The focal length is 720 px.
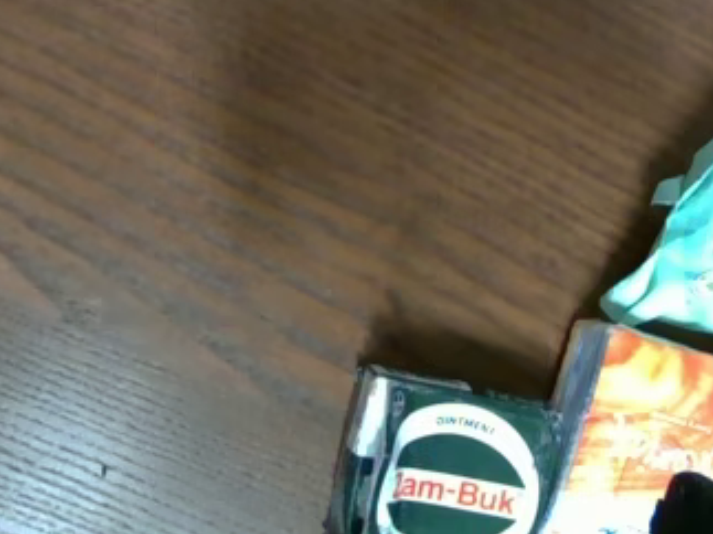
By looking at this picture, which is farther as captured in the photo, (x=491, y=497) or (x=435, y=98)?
(x=435, y=98)

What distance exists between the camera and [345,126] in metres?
0.237

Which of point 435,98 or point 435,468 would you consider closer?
point 435,468

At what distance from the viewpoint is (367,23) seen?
237 mm

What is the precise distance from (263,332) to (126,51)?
0.101 metres

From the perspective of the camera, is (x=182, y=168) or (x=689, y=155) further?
(x=689, y=155)

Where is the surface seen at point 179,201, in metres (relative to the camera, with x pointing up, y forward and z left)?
(0.021, 0.230, 0.058)

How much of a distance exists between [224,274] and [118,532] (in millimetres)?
93

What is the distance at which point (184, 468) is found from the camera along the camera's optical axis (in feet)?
0.768

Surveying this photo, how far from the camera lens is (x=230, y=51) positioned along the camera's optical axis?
0.755 ft

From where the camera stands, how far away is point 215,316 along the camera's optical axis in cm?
23.3

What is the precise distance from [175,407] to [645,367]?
0.149 meters

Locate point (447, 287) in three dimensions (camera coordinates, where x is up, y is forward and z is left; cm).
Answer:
(-0.7, 24.5, -3.0)

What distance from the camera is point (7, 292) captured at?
222 mm

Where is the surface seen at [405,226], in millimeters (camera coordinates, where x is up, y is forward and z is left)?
(14, 242, -16)

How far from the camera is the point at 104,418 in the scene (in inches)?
9.02

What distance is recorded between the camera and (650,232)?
0.841 feet

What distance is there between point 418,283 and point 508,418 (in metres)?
0.052

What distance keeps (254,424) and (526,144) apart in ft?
0.431

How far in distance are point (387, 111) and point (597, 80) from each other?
0.241 feet

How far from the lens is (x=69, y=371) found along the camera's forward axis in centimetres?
22.7
